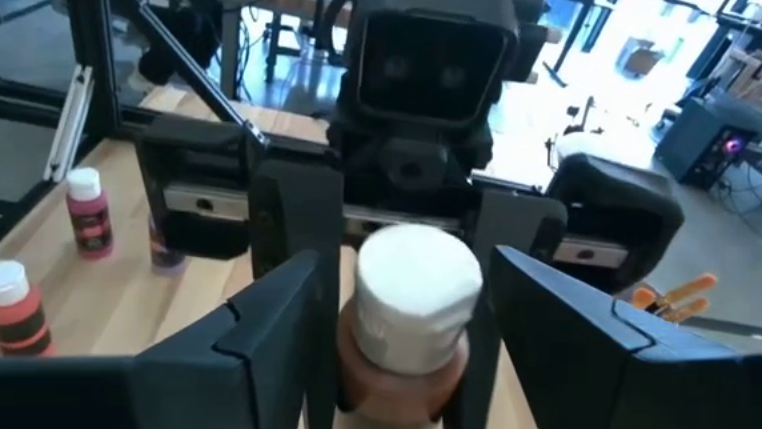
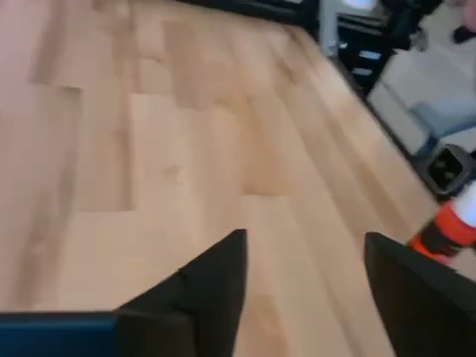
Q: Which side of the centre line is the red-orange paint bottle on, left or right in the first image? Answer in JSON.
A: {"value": "left"}
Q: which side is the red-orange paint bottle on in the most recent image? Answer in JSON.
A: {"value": "right"}
